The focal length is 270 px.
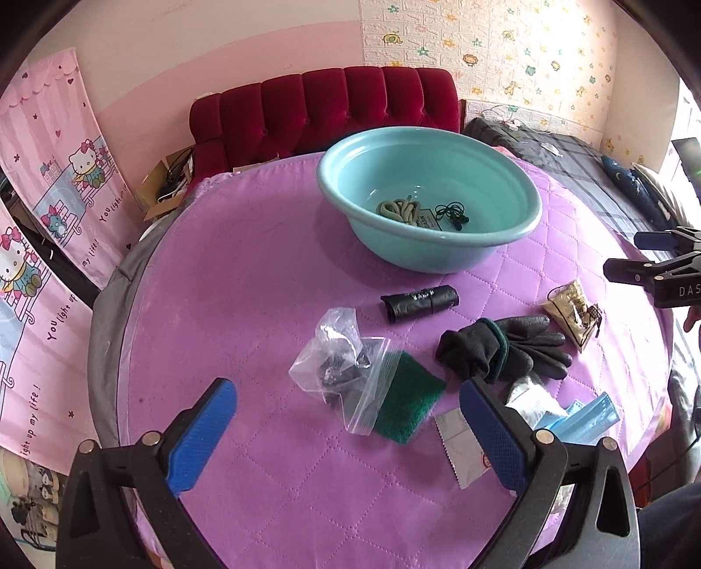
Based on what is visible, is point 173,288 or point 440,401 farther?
point 173,288

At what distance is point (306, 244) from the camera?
0.343 meters

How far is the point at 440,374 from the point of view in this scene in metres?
0.239

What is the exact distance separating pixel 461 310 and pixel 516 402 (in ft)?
0.410

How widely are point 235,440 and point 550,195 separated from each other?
24.41 inches

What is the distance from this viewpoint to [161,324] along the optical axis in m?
0.282

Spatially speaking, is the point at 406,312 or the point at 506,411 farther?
the point at 406,312

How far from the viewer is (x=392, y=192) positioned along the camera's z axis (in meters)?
0.384

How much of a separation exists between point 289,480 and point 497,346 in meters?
0.213

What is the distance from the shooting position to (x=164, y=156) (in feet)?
3.439

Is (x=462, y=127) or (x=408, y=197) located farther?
(x=462, y=127)

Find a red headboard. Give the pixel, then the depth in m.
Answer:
[324,106], 0.922 m

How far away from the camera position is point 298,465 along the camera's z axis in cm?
20.0

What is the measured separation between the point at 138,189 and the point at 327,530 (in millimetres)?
1333

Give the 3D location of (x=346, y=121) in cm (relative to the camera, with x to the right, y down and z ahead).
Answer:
(0.4, -78.9, 98.3)

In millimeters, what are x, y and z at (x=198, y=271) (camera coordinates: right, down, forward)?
(-201, -43, 328)

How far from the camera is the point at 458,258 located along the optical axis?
25.5cm

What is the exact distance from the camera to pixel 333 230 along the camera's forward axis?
1.172 ft
